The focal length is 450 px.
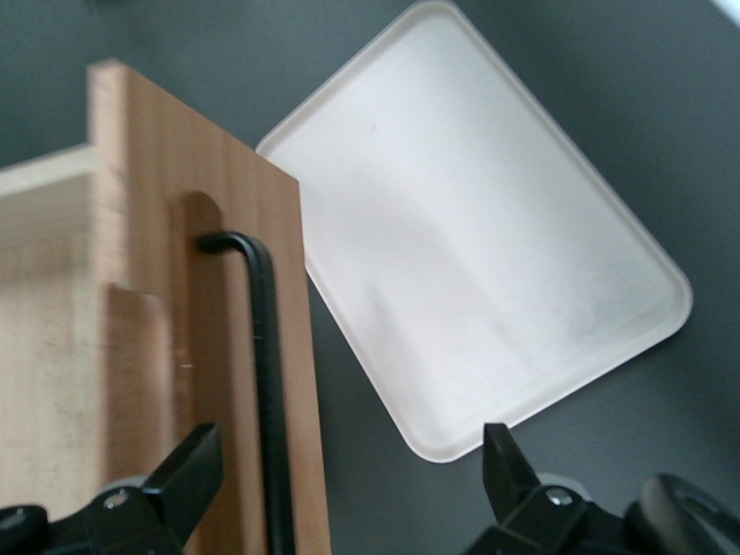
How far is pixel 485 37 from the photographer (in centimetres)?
43.3

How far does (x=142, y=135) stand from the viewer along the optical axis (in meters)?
0.166

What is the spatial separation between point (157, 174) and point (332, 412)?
340 millimetres

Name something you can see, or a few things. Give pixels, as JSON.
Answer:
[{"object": "long black wire handle", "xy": [267, 382]}]

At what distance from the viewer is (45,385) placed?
0.267 m

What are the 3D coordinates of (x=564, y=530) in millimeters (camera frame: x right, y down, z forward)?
(36, 48, 84)

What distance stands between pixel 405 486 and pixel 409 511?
24 millimetres

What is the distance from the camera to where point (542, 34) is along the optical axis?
414 millimetres

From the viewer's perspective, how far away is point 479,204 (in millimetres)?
421

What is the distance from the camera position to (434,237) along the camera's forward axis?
0.433 m

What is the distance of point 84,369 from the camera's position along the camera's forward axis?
10.18 inches

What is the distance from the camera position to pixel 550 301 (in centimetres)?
39.3

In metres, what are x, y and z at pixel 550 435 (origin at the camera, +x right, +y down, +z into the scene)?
(0.153, 0.137, 0.385)

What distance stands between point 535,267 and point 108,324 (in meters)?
0.344

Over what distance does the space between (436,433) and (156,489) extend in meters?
0.344

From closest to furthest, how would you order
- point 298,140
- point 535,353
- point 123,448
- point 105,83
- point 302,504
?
point 123,448 → point 105,83 → point 302,504 → point 535,353 → point 298,140

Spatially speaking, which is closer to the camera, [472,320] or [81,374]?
[81,374]

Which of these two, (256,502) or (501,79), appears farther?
(501,79)
